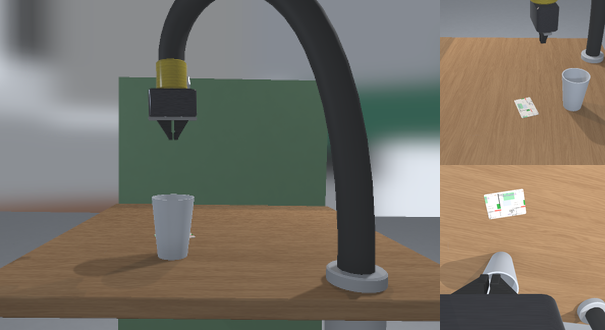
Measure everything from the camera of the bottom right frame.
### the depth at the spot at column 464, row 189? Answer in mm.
315 mm

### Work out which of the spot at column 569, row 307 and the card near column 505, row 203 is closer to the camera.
The card near column 505, row 203

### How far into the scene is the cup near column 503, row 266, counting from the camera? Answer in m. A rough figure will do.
0.29 m

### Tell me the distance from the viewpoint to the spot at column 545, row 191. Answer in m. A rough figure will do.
0.33 m

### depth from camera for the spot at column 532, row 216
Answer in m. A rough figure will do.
0.35 m

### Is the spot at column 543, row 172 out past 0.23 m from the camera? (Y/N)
Y

